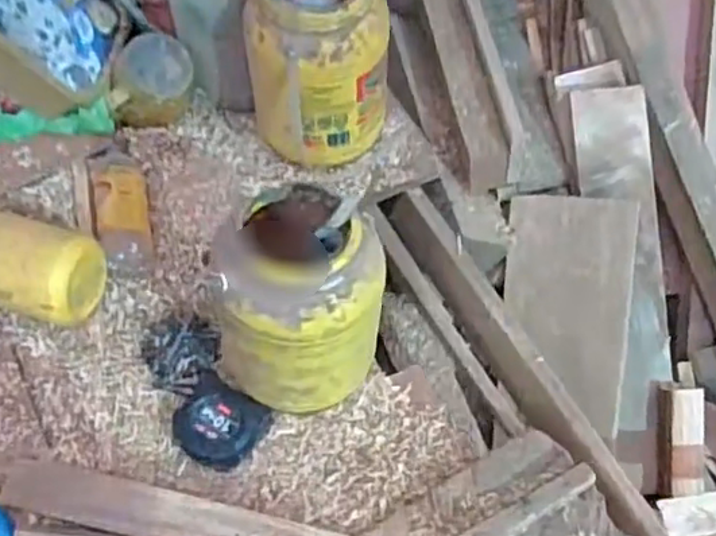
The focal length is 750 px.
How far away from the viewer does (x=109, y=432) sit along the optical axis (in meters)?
0.736

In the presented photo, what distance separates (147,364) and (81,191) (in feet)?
0.754

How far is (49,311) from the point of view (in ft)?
2.403

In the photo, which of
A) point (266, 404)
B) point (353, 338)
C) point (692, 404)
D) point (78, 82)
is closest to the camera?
point (353, 338)

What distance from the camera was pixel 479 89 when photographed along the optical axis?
41.71 inches

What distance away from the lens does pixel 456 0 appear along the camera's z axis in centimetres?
114.0

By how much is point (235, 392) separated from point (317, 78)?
0.335 meters

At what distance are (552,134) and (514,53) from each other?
147 mm

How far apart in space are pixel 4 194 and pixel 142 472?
35.6cm

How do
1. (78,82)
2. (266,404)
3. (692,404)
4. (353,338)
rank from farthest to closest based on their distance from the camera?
(692,404), (78,82), (266,404), (353,338)

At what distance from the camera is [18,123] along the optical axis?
2.954ft

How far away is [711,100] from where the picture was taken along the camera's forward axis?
1106mm

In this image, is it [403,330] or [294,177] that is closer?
[294,177]

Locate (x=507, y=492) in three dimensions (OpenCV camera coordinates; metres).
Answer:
(0.143, 0.215, 0.700)

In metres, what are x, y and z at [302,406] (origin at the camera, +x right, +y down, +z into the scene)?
(-0.055, 0.139, 0.745)

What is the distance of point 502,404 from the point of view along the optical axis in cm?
78.8

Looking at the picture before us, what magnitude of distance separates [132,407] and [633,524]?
51.9 centimetres

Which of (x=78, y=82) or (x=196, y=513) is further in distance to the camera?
(x=78, y=82)

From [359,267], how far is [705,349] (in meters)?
0.712

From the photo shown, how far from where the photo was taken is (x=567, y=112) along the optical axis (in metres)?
1.064

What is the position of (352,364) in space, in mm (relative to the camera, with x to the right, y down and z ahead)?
(-4, 91, 699)

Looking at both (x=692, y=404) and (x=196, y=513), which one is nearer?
(x=196, y=513)

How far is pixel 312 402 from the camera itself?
0.746 metres
